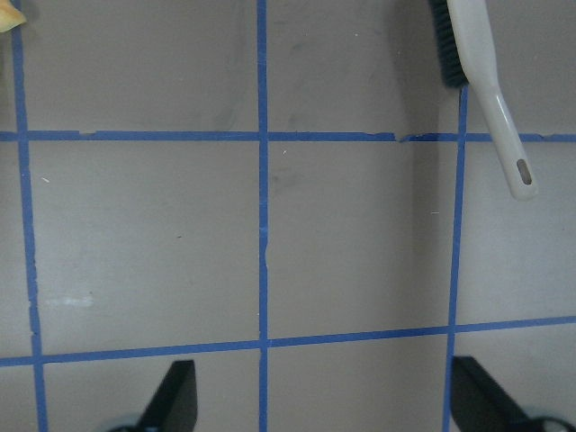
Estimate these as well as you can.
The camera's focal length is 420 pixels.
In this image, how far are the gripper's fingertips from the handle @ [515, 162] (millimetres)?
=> That's about 361 millimetres.
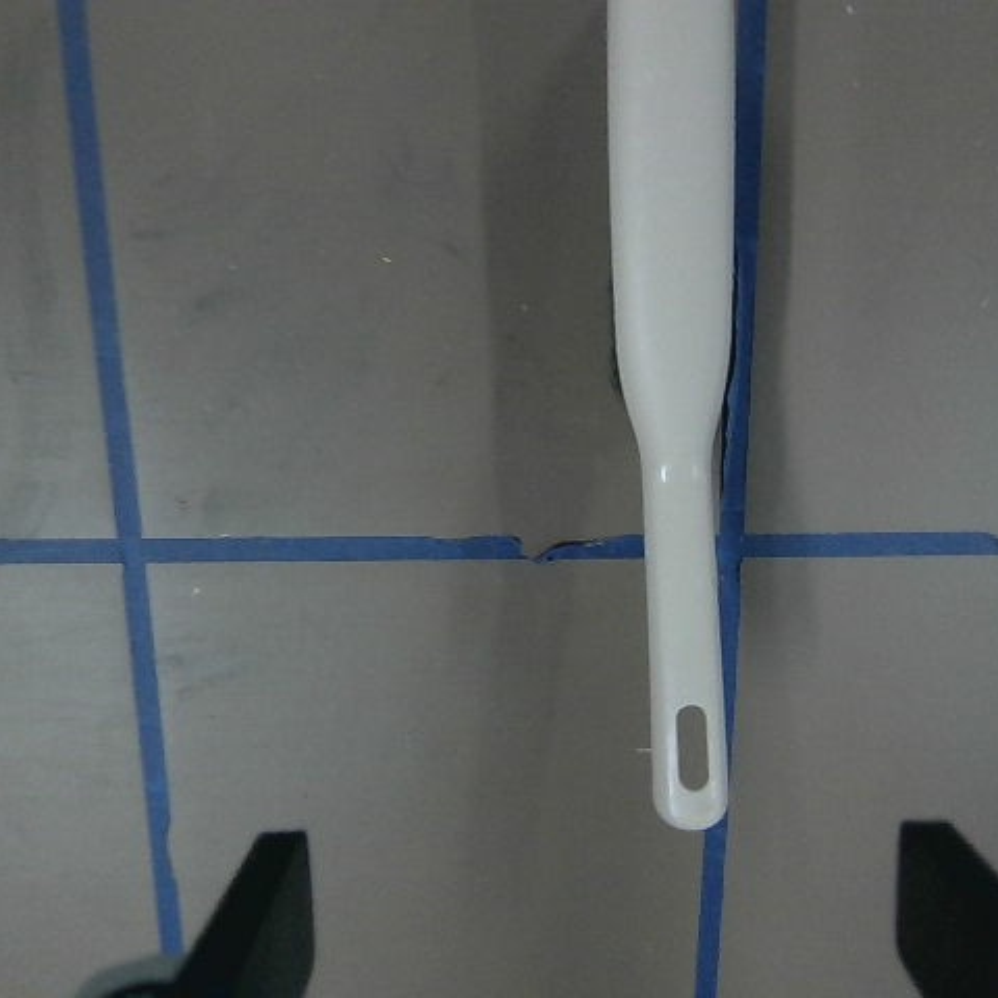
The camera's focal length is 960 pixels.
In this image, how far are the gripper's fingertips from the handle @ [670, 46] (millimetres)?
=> That's about 238 millimetres.
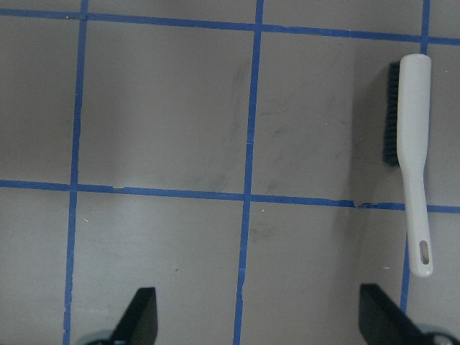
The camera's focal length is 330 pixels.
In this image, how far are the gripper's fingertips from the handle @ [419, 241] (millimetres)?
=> That's about 319 millimetres.
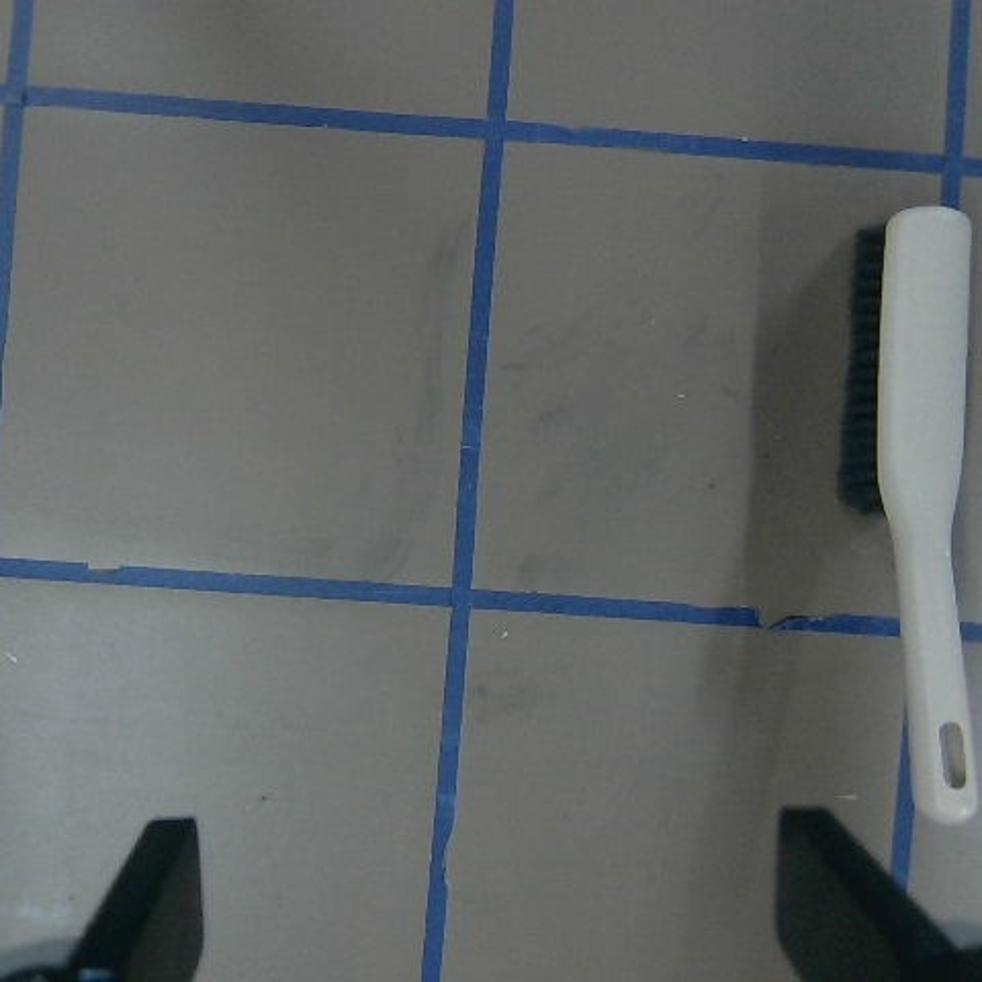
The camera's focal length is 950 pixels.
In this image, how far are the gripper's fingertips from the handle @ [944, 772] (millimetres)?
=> That's about 333 millimetres.
